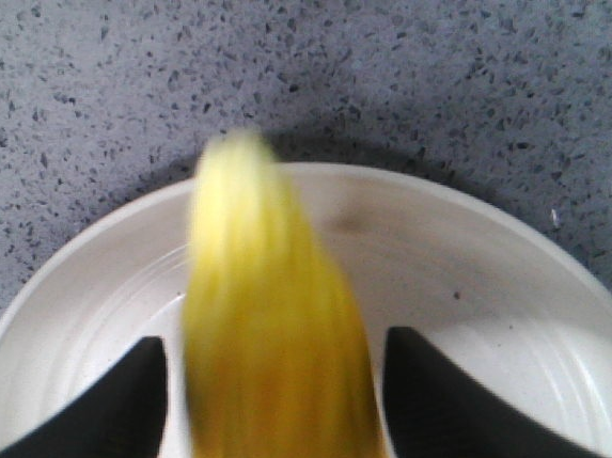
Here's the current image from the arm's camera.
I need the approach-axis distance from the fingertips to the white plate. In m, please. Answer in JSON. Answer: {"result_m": 0.024}
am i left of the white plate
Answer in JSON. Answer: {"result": true}
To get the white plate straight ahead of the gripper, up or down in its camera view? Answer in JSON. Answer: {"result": "up"}
